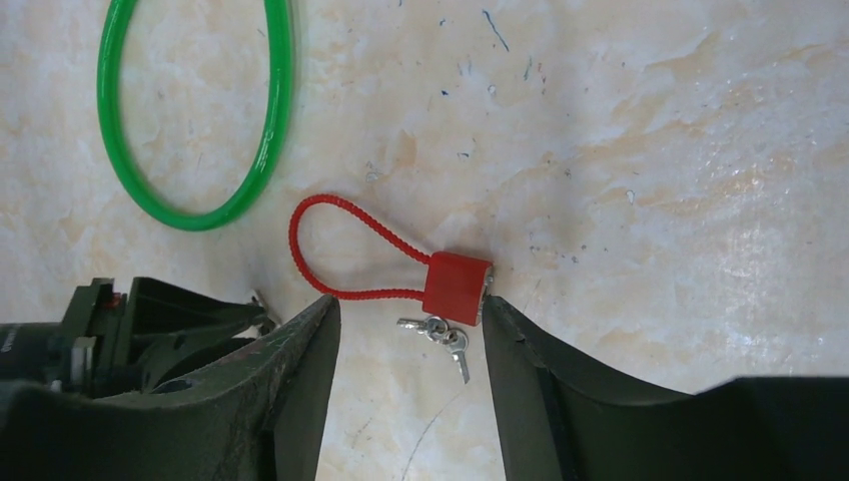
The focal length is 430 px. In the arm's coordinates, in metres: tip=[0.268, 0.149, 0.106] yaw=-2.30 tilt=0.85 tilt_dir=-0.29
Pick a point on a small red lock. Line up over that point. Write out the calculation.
Small red lock: at (458, 273)
Going straight down, the gripper lands at: (482, 267)
Error right in the picture: about -0.012 m
Error up in the picture: about -0.003 m
Picture right, in the arm's axes = (cos(yaw), sin(yaw)) = (cos(-2.30), sin(-2.30)) = (-0.666, -0.746)
Picture up, in the arm's axes = (-sin(yaw), cos(yaw)) = (0.746, -0.666)
Move = error right * picture right + error up * picture up = -0.012 * (-0.666, -0.746) + (-0.003) * (0.746, -0.666) = (0.006, 0.011) m
Goal = tip + move = (0.268, 0.149) + (0.006, 0.011) = (0.274, 0.160) m
Distance to move = sqrt(0.006^2 + 0.011^2) = 0.013 m
Lined up before moving (within 0.02 m)? 0.013 < 0.02, so yes
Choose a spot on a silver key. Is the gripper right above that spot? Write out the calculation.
Silver key: at (455, 341)
Going straight down, the gripper lands at: (482, 267)
Error right in the picture: about -0.020 m
Error up in the picture: about -0.046 m
Picture right, in the arm's axes = (cos(yaw), sin(yaw)) = (cos(-2.30), sin(-2.30)) = (-0.666, -0.746)
Picture up, in the arm's axes = (-sin(yaw), cos(yaw)) = (0.746, -0.666)
Move = error right * picture right + error up * picture up = -0.020 * (-0.666, -0.746) + (-0.046) * (0.746, -0.666) = (-0.021, 0.046) m
Goal = tip + move = (0.268, 0.149) + (-0.021, 0.046) = (0.247, 0.195) m
Distance to move = sqrt((-0.021)^2 + 0.046^2) = 0.051 m
Lined up (within 0.02 m)? 0.051 >= 0.02, so no
